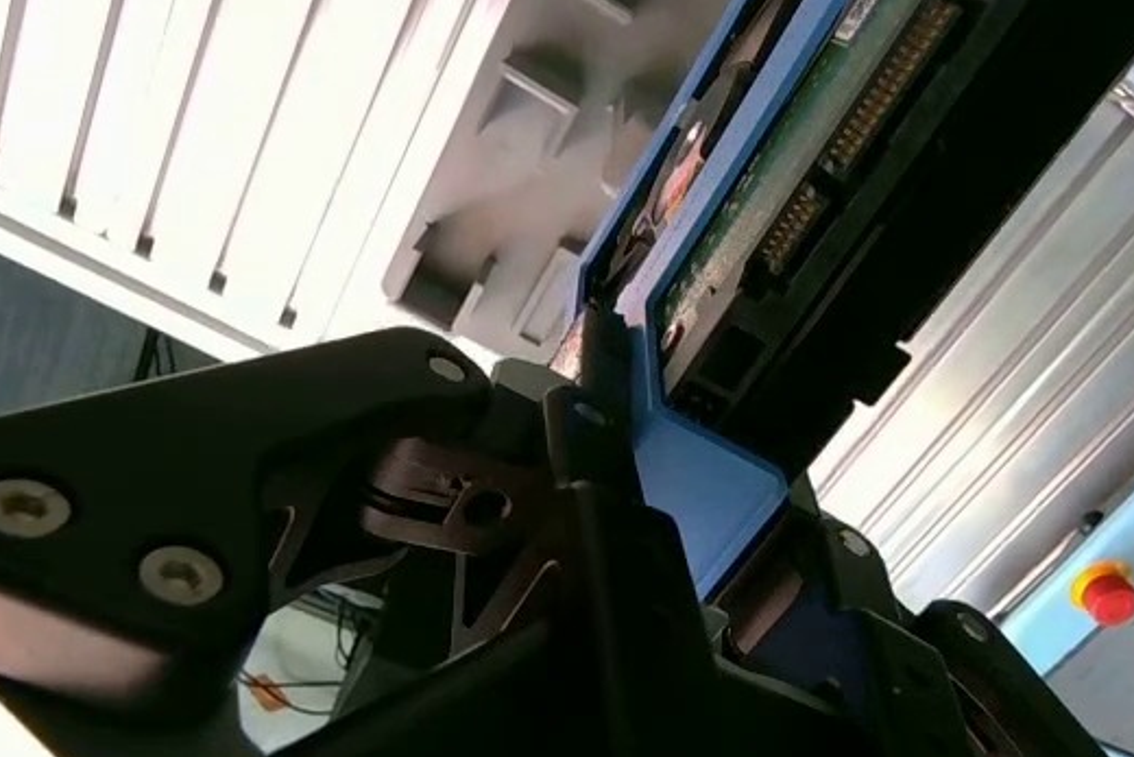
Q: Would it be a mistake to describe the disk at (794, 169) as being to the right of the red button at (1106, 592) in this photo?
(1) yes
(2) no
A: (1)
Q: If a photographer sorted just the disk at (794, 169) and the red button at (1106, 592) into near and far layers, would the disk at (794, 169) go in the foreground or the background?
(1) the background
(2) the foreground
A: (2)
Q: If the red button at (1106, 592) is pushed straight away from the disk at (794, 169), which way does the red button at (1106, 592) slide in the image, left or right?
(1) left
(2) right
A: (2)
